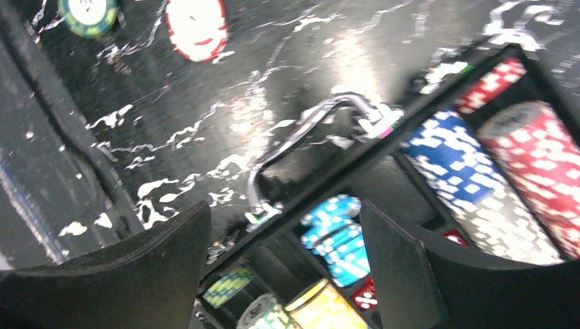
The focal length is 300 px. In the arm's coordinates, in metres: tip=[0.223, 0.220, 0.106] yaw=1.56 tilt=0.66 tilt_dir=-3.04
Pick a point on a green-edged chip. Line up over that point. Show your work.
Green-edged chip: at (89, 15)
Where the gripper would land: (296, 166)
Gap right in the picture ~ -0.151 m
Gap up in the picture ~ 0.113 m
Picture right, in the arm's axes = (cos(yaw), sin(yaw)) = (cos(1.56), sin(1.56)) = (0.011, 1.000)
Picture up, in the arm's axes = (-sin(yaw), cos(yaw)) = (-1.000, 0.011)
Move = gap right * picture right + gap up * picture up = -0.151 * (0.011, 1.000) + 0.113 * (-1.000, 0.011) = (-0.115, -0.150) m
New position = tip + move = (0.223, 0.220) + (-0.115, -0.150) = (0.108, 0.070) m
Length of the move = sqrt((-0.115)**2 + (-0.150)**2) = 0.189 m
Lined up before moving (within 0.02 m)? 0.189 >= 0.02, so no
